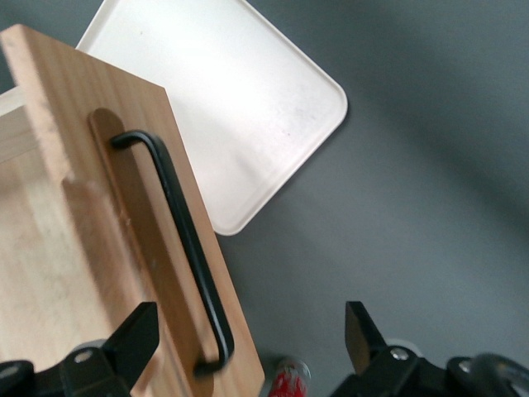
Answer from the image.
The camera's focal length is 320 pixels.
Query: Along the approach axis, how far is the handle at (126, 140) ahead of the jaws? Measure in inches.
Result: 2.2 in
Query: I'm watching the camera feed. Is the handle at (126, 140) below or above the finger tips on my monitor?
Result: Above
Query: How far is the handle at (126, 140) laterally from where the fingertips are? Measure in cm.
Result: Left 8.0 cm
